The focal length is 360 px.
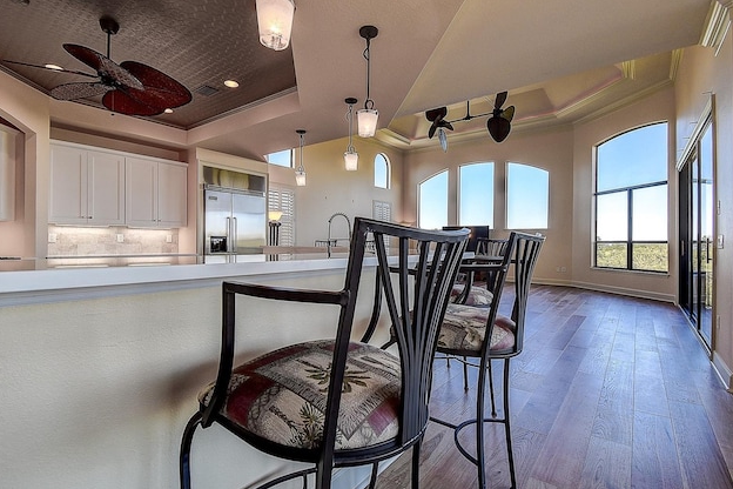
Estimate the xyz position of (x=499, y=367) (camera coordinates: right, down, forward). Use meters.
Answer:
(1.09, 1.00, 2.91)

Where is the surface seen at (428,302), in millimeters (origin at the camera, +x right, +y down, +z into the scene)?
(144, 135, 832)

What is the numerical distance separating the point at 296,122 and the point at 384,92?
141 centimetres

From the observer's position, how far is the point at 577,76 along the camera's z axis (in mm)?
6928

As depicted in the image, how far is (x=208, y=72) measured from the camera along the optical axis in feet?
13.0

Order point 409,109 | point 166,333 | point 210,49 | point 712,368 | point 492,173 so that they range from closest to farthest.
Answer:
point 166,333 → point 712,368 → point 210,49 → point 409,109 → point 492,173

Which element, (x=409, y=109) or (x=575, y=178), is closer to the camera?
(x=409, y=109)

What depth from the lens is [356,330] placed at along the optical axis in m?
1.58

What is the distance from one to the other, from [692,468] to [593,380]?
3.39ft

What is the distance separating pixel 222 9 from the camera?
2889 mm

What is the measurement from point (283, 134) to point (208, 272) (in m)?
4.58

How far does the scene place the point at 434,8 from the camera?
7.74 feet

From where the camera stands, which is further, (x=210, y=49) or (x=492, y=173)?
(x=492, y=173)

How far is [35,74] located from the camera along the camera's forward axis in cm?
393

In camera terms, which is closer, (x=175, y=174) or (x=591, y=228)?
(x=175, y=174)

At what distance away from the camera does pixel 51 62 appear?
380cm

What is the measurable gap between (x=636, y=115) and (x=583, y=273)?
10.3 ft

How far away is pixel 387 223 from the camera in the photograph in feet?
2.24

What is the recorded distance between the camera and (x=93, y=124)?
4787 millimetres

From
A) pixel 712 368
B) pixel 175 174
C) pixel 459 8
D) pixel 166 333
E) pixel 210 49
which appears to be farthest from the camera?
pixel 175 174

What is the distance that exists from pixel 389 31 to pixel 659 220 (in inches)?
243

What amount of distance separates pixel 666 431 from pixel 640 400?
41 centimetres

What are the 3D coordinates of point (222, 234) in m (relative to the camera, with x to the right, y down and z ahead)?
(-2.39, -0.17, 5.96)
